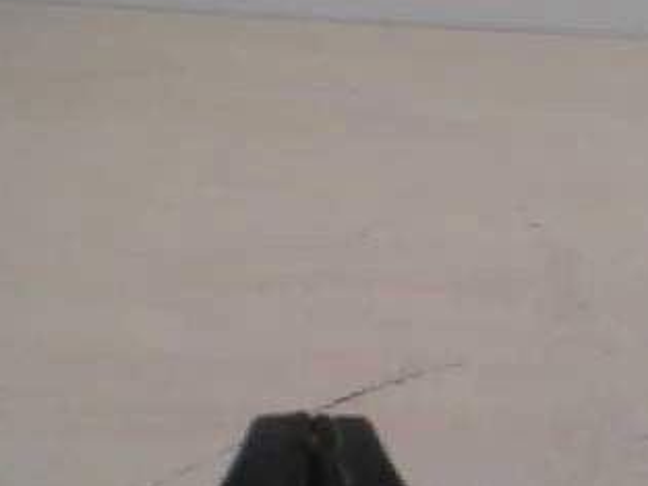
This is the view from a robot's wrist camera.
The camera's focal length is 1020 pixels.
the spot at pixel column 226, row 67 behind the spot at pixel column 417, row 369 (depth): 22.4 centimeters
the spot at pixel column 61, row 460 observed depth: 36.4 centimeters
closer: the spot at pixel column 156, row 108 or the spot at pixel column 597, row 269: The spot at pixel column 597, row 269
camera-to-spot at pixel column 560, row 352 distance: 41.9 centimeters
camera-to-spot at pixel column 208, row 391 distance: 39.5 centimeters
